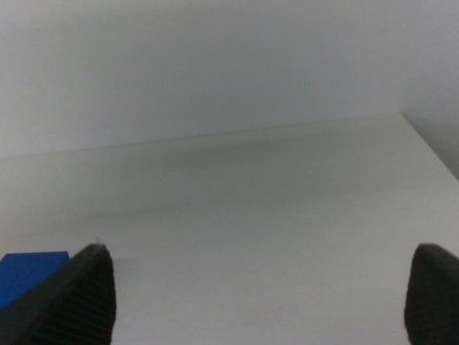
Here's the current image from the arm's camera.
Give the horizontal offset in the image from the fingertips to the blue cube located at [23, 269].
Left by 16.0 cm.
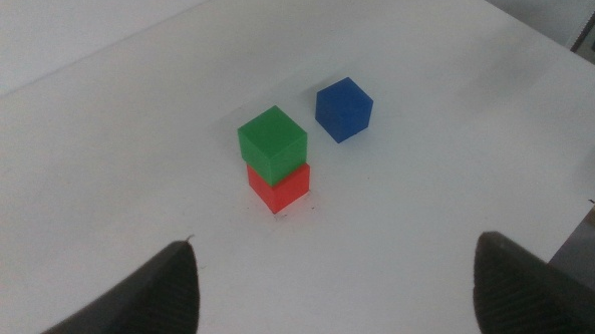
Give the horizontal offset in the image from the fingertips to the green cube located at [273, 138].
Left by 5.0 cm.
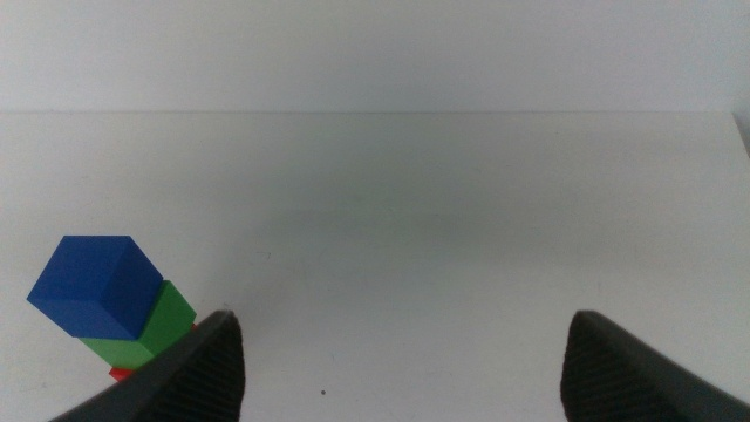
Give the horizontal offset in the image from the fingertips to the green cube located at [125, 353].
Left by 18.1 cm.
